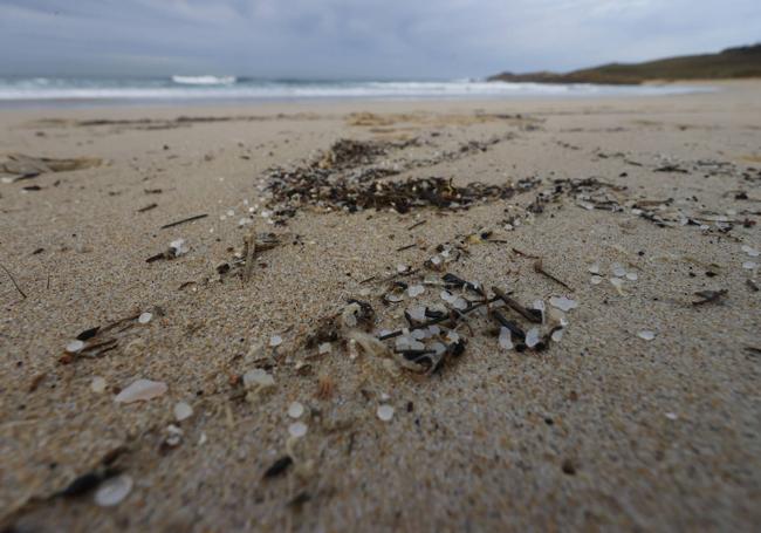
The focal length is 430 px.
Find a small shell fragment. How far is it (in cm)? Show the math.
Position in the image: (141, 391)
Edge pixels: (114, 398), (165, 384)
Apparent span = √((165 − 114)² + (398 − 384)²) = 53 px
True span ≈ 1.3 cm
Distance = focal length × true span / apparent span = 430 × 1.3 / 53 = 10.5 cm
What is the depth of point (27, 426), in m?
0.10
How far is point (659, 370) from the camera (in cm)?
10.6
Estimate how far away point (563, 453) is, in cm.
9.2
